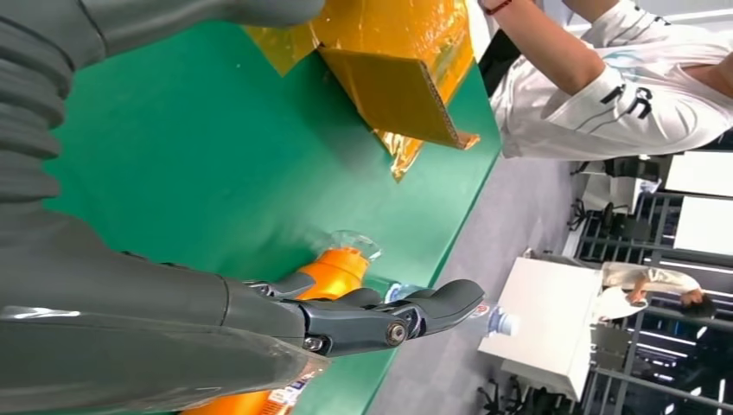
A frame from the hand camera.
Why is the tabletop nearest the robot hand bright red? It isn't red; it's green.
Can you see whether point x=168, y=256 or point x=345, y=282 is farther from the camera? point x=345, y=282
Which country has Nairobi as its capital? Nairobi is the capital of Kenya.
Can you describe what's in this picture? A dark robotic hand reaches toward an orange object on a green table with a taped cardboard box, while people in light-coloured clothes are visible in an office-like room behind.
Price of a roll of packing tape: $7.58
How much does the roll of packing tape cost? $7.58
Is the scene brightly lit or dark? The scene is brightly lit, with light reflecting off the shiny tape.
